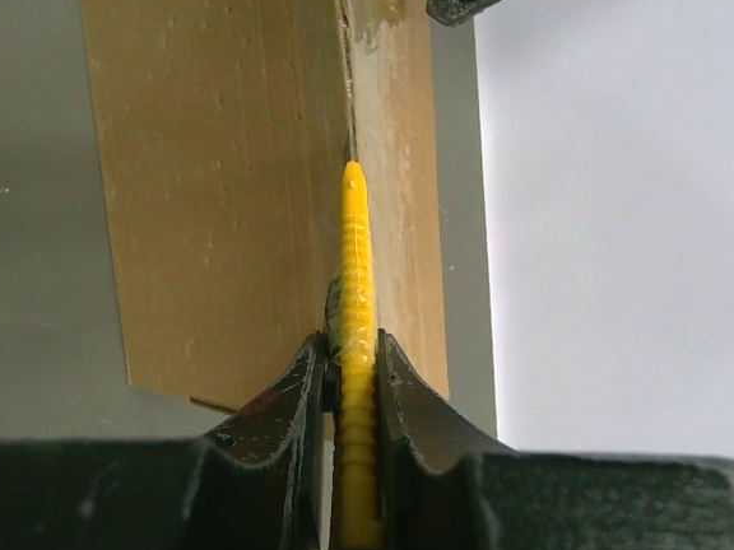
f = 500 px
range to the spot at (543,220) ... 72cm.
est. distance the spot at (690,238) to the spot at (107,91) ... 66cm.
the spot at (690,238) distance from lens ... 62cm.
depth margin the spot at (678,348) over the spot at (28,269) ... 40cm.
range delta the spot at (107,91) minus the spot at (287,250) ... 7cm.
